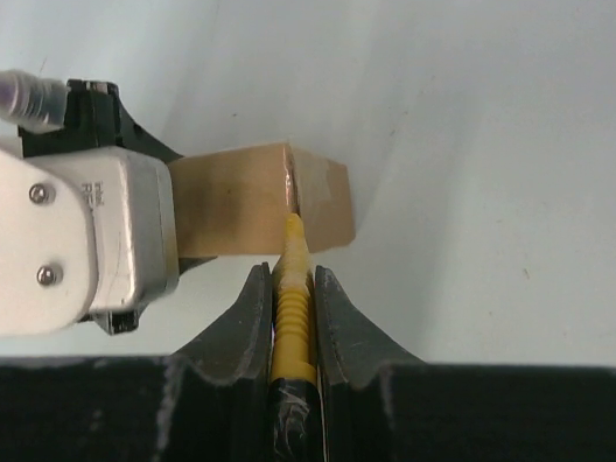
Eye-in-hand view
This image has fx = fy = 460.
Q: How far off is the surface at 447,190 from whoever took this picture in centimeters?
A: 27.8 centimetres
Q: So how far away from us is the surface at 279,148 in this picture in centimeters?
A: 21.5 centimetres
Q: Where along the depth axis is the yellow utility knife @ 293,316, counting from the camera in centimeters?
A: 11.2 centimetres
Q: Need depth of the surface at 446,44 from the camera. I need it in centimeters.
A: 30.2 centimetres
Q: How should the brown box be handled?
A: Grip its sides gently, without crushing it.
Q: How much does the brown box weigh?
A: Can't tell from the photo.
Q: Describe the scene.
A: A slim yellow-and-black tool is held between dark gripper fingers, with its tip at a brown box. A pale mechanical device with visible screws is next to the box on the left. The background is a plain, light grey surface.
